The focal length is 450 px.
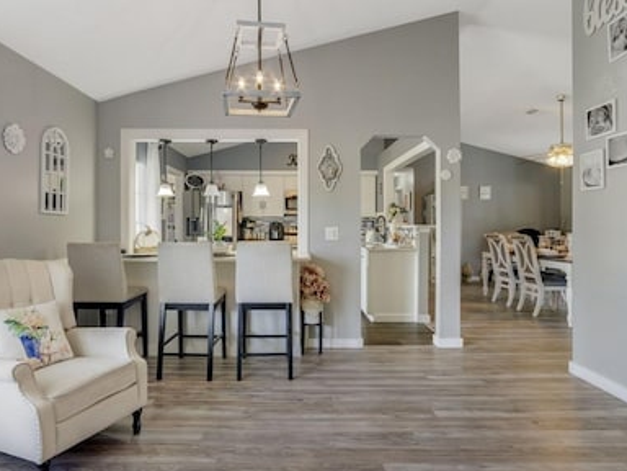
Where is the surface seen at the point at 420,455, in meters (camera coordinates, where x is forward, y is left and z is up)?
(2.40, -0.56, -1.16)

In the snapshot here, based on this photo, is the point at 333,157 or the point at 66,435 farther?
the point at 333,157

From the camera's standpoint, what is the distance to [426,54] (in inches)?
180

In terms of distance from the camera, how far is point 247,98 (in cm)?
298

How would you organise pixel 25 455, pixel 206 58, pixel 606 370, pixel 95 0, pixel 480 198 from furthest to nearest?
pixel 480 198 > pixel 206 58 > pixel 606 370 > pixel 95 0 > pixel 25 455

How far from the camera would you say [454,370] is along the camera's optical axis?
3.83 metres

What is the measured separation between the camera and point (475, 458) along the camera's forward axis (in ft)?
7.79

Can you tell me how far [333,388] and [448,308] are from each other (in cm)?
172

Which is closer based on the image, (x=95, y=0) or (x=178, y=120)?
(x=95, y=0)

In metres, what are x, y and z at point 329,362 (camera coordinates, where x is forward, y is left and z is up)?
(4.07, -0.13, -1.14)

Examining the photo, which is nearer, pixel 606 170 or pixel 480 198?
pixel 606 170

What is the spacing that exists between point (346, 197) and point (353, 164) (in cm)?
34

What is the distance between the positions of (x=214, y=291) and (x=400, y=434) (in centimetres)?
178

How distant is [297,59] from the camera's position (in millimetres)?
4509

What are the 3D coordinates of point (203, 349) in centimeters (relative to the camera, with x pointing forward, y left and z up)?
(423, 105, -107)

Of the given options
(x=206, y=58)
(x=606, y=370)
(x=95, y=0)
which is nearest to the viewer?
(x=95, y=0)

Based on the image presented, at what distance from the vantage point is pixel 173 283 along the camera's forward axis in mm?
3596

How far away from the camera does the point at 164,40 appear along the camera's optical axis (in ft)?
11.8

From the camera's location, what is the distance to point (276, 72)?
15.1 ft

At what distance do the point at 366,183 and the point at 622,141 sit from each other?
5.85m

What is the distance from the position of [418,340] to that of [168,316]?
2.56 metres

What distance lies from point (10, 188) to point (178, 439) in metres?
2.17

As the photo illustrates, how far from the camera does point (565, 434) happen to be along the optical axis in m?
2.67
